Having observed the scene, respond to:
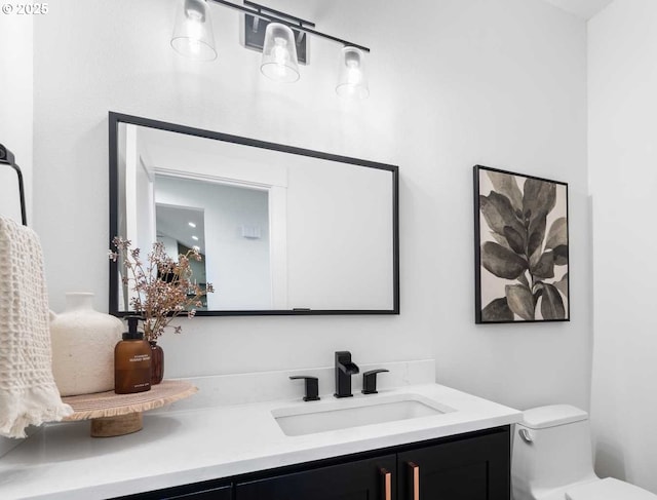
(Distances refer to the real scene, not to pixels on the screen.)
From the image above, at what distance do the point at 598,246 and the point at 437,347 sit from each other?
47.3 inches

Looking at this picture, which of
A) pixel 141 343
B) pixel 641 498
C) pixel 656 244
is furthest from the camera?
pixel 656 244

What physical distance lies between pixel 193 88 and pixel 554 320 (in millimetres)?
2021

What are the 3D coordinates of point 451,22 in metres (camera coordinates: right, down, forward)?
(0.58, -1.09, 1.89)

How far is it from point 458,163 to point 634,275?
1.10 metres

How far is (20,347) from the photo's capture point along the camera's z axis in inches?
28.6

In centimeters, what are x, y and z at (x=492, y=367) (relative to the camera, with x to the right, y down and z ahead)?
(78, 56, 190)

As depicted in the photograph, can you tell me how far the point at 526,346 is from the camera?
2008 mm

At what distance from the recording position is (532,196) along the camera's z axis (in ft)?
6.72

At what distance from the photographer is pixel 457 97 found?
1890mm

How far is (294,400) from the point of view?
4.66ft

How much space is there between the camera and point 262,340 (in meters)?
1.42

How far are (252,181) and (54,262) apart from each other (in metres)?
0.66

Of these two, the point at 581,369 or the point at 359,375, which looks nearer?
the point at 359,375

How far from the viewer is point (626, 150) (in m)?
2.09

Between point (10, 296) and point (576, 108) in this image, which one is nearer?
point (10, 296)

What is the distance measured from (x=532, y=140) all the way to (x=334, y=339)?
1.52m

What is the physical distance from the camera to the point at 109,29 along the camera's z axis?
1.28m

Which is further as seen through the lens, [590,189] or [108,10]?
[590,189]

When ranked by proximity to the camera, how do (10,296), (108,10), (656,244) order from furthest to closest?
(656,244) > (108,10) > (10,296)

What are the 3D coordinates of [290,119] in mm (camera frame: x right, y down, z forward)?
(-148, -500, 1526)

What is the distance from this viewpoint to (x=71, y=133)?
1.21 m

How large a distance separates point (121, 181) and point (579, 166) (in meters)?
2.32
